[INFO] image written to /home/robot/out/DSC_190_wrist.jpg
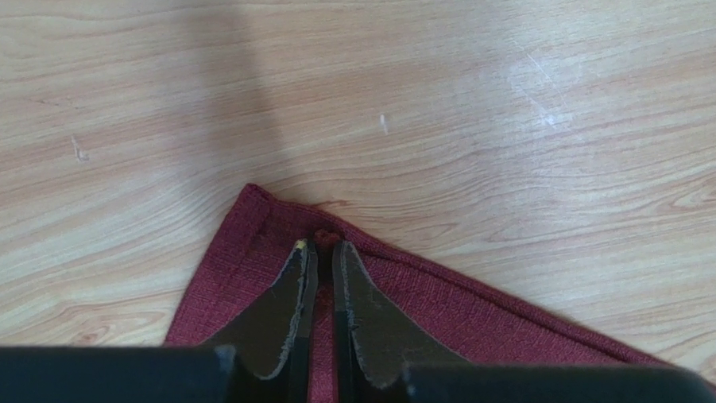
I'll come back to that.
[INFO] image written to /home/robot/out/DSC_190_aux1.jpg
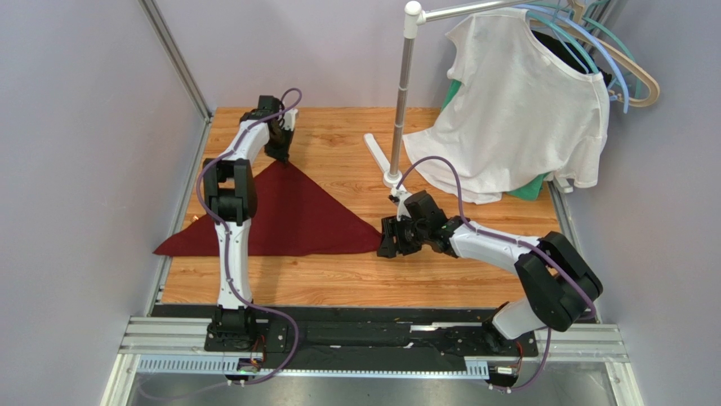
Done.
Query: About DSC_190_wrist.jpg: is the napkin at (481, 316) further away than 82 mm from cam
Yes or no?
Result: yes
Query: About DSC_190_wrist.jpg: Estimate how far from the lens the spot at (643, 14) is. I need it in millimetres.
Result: 130 mm or so.
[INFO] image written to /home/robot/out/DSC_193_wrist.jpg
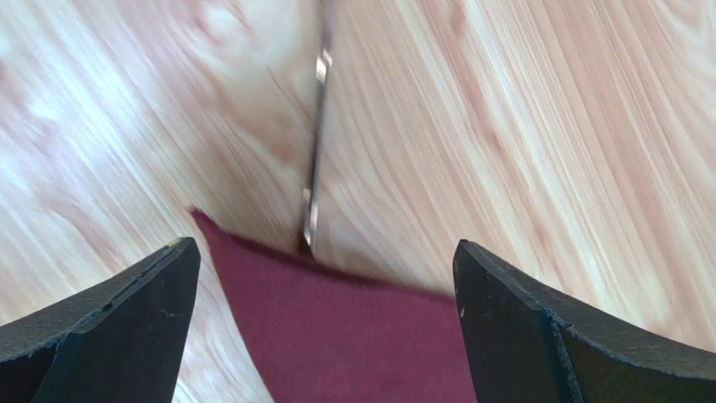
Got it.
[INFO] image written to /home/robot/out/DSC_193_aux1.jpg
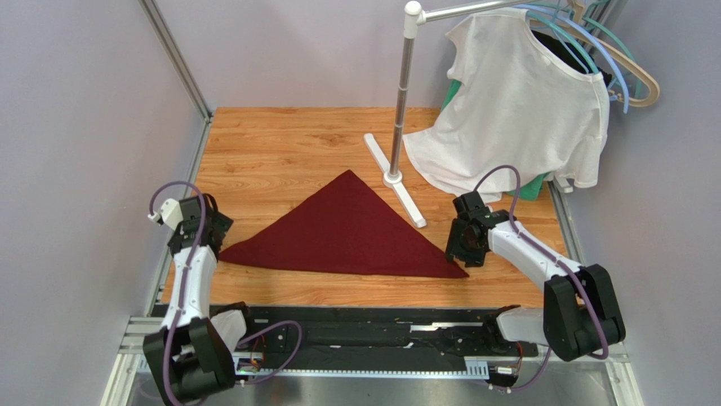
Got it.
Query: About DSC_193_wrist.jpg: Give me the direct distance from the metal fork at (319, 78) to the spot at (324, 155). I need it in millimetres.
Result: roughly 32 mm
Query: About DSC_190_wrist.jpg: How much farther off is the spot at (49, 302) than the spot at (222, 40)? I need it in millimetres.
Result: Something like 30 mm.
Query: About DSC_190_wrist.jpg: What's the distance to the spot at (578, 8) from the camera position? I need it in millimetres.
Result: 129 mm from the camera.
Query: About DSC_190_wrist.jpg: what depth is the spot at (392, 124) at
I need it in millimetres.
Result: 138 mm from the camera.
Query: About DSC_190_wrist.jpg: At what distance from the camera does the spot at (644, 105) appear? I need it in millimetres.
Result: Somewhere near 141 mm.
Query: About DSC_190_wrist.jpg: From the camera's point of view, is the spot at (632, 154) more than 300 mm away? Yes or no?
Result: no
